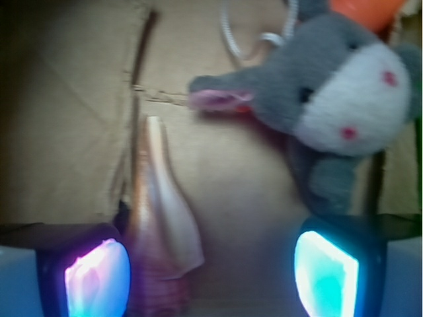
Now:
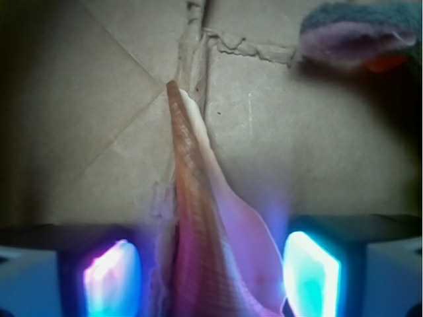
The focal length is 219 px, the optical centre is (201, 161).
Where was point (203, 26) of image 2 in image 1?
[133, 83]
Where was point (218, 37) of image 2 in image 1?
[143, 91]
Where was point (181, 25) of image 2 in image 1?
[118, 84]
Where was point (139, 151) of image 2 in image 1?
[94, 170]
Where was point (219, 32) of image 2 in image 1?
[144, 87]
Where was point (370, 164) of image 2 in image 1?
[250, 170]
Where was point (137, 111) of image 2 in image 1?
[92, 143]
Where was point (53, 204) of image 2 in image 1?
[33, 211]
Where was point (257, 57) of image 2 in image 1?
[171, 103]
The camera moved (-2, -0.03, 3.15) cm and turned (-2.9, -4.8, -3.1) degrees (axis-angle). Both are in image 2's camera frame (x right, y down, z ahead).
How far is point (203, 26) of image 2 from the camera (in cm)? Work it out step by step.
Same point in image 1: (133, 83)
Lens distortion: too large to triangulate
Depth by eye ≈ 6.3 cm
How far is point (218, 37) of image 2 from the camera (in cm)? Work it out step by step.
Same point in image 1: (143, 91)
Lens distortion: small
Without the rotation = (143, 91) rotated by (2.9, 4.8, 3.1) degrees = (166, 77)
Parallax in x = 166 - 218 = -52 px
Pixels from centre = 166 - 201 = -35 px
Depth = (focal length * move right - pixels from centre * move ahead) / parallax = (219 * (-2) - (-35) * 3.15) / (-52) = (-438 - (-110.25)) / (-52) = -327.75 / (-52) = 6.3 cm
